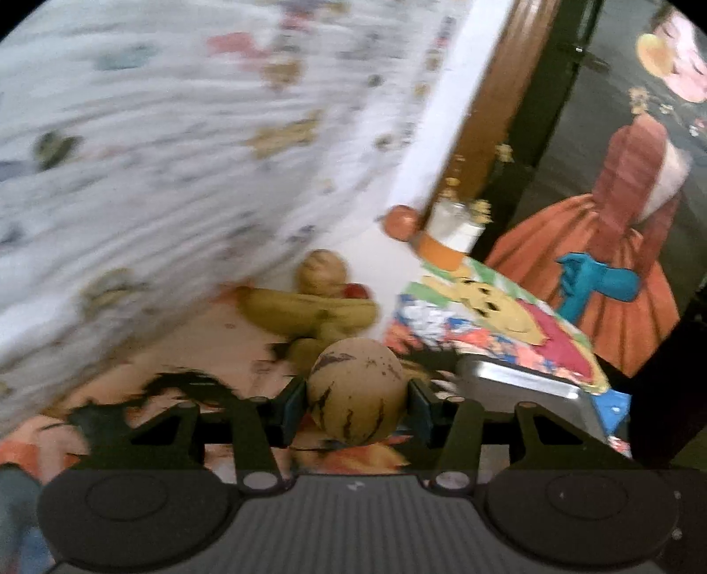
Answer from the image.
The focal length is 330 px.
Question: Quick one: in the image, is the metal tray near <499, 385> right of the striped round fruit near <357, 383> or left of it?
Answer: Right

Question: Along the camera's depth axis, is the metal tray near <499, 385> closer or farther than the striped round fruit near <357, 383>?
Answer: Farther

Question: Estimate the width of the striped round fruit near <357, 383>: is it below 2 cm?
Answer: No

